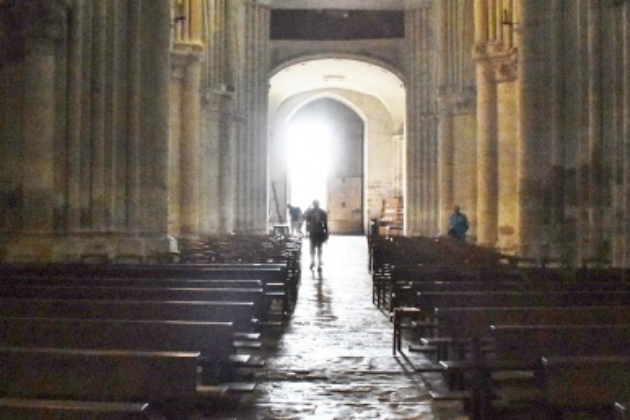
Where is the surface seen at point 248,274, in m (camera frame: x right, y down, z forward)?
(-0.82, 0.79, 10.91)

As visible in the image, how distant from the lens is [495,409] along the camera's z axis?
6.62 metres

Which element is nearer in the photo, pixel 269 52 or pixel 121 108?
pixel 121 108

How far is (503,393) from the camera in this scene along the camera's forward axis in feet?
19.4

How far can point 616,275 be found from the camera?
34.0 ft

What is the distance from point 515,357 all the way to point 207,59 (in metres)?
25.7

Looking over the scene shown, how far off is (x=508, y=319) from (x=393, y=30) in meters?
34.6

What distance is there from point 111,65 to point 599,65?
25.8 feet

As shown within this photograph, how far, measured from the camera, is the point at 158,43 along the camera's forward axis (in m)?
16.0

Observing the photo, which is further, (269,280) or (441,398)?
(269,280)

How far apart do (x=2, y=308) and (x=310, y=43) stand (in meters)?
34.2

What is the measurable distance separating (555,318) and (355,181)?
48677mm

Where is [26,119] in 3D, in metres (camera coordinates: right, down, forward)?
(-4.48, -1.41, 13.68)

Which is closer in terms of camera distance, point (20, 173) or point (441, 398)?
point (441, 398)

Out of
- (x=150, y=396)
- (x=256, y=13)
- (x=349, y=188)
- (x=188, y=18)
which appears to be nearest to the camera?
(x=150, y=396)

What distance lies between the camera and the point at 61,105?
47.0 ft

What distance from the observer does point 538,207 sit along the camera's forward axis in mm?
15066

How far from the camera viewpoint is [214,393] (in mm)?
5273

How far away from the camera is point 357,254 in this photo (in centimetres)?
3385

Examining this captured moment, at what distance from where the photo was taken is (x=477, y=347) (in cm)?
613

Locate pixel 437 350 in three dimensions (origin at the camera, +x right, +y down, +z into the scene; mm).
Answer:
(1158, 1338, 8475)

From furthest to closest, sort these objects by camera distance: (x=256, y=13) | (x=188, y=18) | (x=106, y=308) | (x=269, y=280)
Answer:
(x=256, y=13), (x=188, y=18), (x=269, y=280), (x=106, y=308)

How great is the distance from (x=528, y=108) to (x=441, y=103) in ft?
53.3
